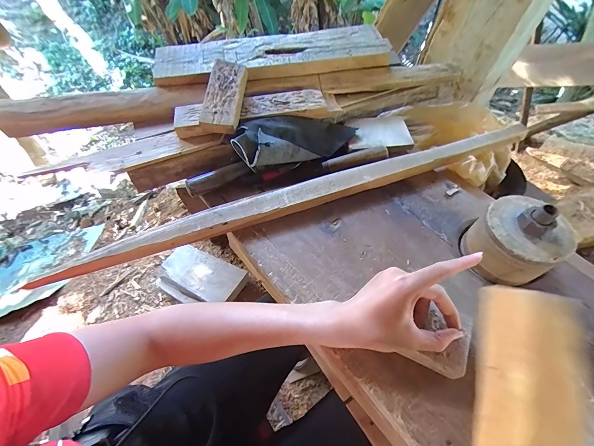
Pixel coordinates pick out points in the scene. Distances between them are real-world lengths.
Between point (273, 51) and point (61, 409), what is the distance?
625mm

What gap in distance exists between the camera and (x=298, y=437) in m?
0.48

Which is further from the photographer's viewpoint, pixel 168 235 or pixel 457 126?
pixel 457 126

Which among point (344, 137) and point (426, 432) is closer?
point (426, 432)

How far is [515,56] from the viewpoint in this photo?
23.08 inches

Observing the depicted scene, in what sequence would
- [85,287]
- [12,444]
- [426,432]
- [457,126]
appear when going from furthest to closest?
[85,287]
[457,126]
[426,432]
[12,444]

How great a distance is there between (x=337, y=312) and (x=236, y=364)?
0.26 meters

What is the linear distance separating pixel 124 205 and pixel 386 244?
2.67 m

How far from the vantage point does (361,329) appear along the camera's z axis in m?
0.30

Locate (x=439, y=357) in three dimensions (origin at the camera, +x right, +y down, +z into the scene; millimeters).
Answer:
(159, 150, 314)

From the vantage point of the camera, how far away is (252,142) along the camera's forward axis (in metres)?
0.46

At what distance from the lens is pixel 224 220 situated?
433 mm

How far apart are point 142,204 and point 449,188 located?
2488 millimetres

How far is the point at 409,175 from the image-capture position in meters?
0.49

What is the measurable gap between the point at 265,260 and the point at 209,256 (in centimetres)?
87.6

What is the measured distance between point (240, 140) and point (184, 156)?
11.6cm

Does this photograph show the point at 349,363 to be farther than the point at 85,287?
No

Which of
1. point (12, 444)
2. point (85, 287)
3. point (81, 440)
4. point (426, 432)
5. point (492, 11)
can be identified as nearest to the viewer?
point (12, 444)

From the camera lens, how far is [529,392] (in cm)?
19.3

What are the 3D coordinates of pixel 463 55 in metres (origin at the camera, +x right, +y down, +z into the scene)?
(0.351, -0.354, 0.596)

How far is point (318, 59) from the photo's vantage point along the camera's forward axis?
552mm

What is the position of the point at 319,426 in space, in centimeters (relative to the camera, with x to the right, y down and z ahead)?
(3.9, 34.7, 48.3)

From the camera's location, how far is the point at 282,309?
347 millimetres
